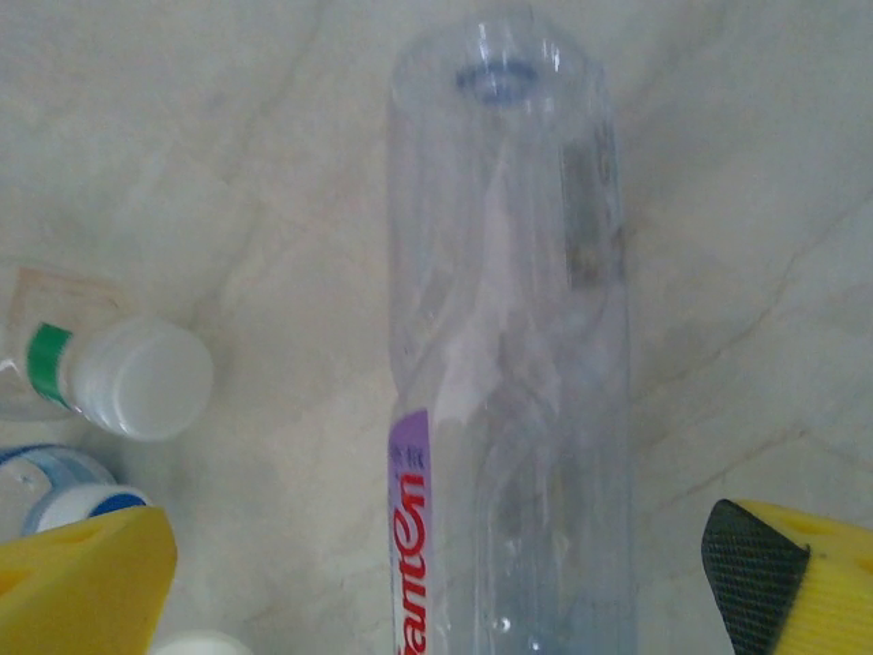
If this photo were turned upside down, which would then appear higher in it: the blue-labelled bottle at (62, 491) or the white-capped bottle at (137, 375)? the blue-labelled bottle
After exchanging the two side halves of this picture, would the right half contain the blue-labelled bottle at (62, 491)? yes
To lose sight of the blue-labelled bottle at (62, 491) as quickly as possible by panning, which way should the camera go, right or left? right
